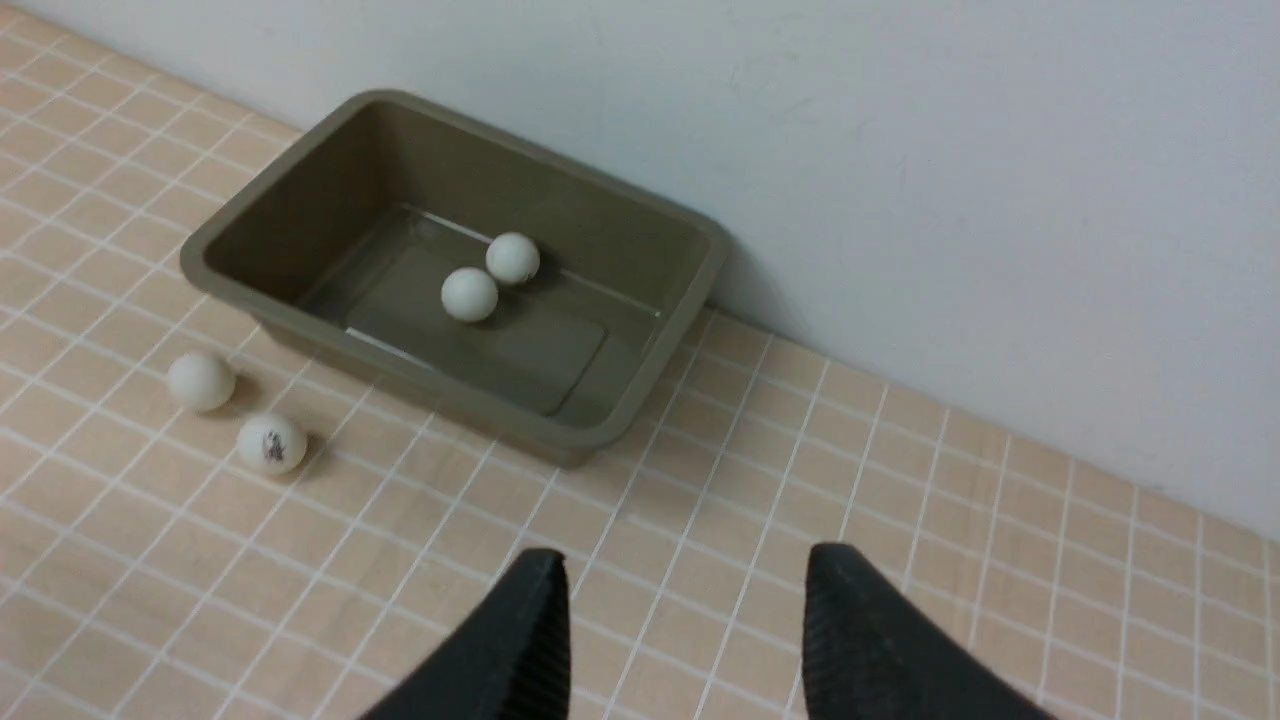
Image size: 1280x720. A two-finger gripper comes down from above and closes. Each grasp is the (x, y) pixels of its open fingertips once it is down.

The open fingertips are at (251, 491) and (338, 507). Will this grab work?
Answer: No

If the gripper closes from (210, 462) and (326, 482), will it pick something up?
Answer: Yes

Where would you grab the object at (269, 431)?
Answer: [[225, 454], [320, 473]]

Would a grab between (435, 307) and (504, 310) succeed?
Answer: Yes

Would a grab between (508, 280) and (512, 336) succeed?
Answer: No

